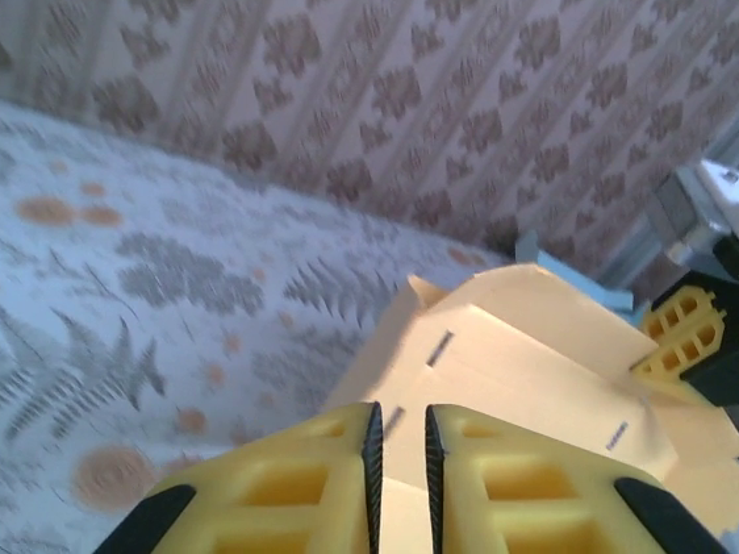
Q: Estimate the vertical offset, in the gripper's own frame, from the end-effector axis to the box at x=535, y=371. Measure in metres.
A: down 0.114 metres
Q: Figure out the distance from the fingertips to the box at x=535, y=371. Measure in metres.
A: roughly 0.202 metres
